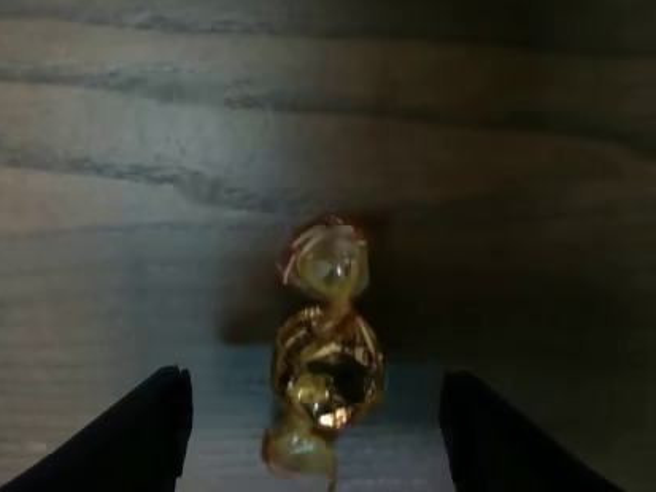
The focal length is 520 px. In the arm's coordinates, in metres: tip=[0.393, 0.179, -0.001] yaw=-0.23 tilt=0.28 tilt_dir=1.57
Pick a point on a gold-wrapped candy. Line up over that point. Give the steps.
Gold-wrapped candy: pixel (326, 349)
Spot straight below the gripper: (324, 370)
Error right in the picture ≈ 0.001 m
Error up in the picture ≈ 0.006 m
Picture right, in the arm's axes = (cos(yaw), sin(yaw)) = (cos(-0.23), sin(-0.23)) = (0.974, -0.228)
Picture up, in the arm's axes = (-sin(yaw), cos(yaw)) = (0.228, 0.974)
Move = error right × picture right + error up × picture up = 0.001 × (0.974, -0.228) + 0.006 × (0.228, 0.974) = (0.002, 0.006) m
Target = tip + move = (0.393, 0.179) + (0.002, 0.006) = (0.395, 0.185) m
Distance to move = √(0.002² + 0.006²) = 0.006 m
Lined up before moving (within 0.02 m)? 0.006 < 0.02, so yes
